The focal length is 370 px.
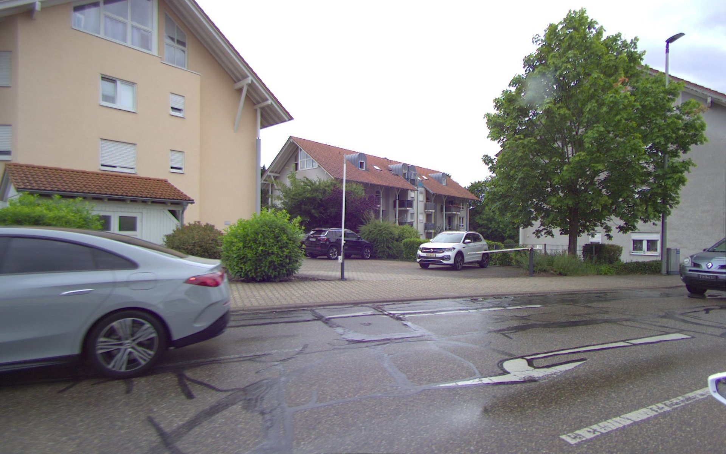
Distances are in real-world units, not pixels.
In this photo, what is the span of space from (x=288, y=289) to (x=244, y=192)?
1560cm

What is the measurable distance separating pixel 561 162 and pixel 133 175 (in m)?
17.0

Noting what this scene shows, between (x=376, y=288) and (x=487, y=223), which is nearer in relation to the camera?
(x=376, y=288)

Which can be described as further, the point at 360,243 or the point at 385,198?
the point at 385,198

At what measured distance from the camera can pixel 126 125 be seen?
56.9 ft

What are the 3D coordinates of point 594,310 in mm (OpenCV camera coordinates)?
(4391, 1493, 7157)

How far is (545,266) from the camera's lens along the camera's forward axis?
13364mm

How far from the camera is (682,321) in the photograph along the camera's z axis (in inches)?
252

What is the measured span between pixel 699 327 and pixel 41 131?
69.8 ft

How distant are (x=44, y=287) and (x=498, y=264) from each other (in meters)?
15.9

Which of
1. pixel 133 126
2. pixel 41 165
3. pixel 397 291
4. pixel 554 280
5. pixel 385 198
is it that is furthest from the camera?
pixel 385 198

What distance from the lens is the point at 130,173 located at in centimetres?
1487

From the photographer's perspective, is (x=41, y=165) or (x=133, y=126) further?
(x=133, y=126)

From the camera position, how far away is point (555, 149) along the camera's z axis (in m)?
15.0

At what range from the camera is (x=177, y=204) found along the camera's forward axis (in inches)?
557

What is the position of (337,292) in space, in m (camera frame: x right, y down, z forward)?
(-0.64, 1.34, 8.30)

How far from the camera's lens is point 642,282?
37.6 feet

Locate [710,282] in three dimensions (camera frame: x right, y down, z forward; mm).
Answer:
(9017, 1316, 9734)

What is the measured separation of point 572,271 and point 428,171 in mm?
47900

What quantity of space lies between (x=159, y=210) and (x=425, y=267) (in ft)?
33.1

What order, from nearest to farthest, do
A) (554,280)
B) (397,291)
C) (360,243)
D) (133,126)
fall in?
1. (397,291)
2. (554,280)
3. (133,126)
4. (360,243)

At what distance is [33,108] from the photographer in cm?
1488

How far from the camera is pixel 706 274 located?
9633mm
